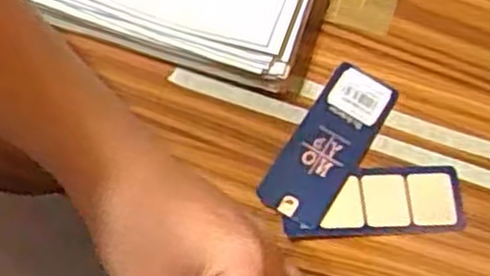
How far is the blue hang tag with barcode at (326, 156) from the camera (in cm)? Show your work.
Opposite edges: (374, 78), (281, 216)
Actual size ≈ 10.9 cm
Apparent size = √((374 - 281)² + (216 - 78)²) = 166 px
Focal length ≈ 770 px
Distance from the camera = focal length · actual size / apparent size = 770 · 10.9 / 166 = 50.6 cm
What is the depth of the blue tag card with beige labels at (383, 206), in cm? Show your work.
Opposite edges: (282, 221), (462, 207)
Actual size ≈ 11.6 cm
Apparent size = √((462 - 282)² + (221 - 207)²) = 181 px
Distance from the camera = focal length · actual size / apparent size = 770 · 11.6 / 181 = 49.3 cm
